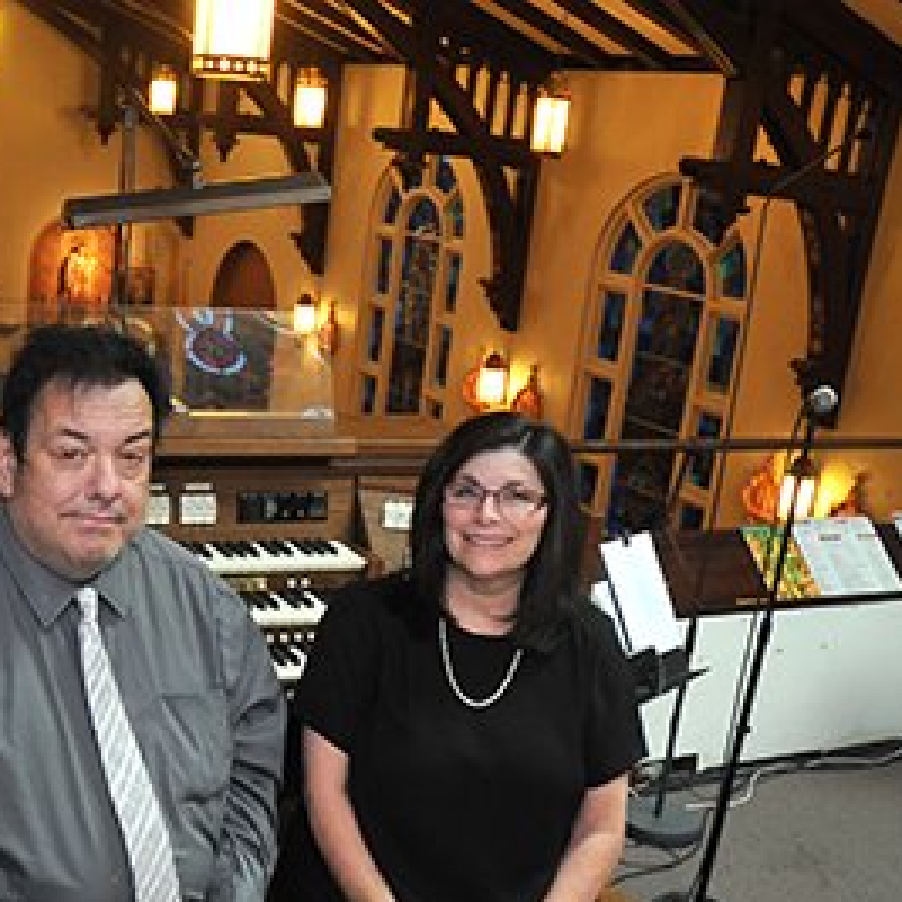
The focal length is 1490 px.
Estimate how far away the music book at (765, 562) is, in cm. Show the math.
Edges: (764, 524), (797, 600)
True size ≈ 28.5 cm
Apparent size = sqrt((797 - 764)^2 + (600 - 524)^2) = 83 px
Depth = focal length * true size / apparent size = 1490 * 28.5 / 83 = 511.6 cm
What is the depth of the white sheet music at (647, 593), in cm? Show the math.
Edges: (614, 538), (657, 653)
True size ≈ 33.1 cm
Apparent size = sqrt((657 - 614)^2 + (653 - 538)^2) = 123 px
Depth = focal length * true size / apparent size = 1490 * 33.1 / 123 = 401.0 cm
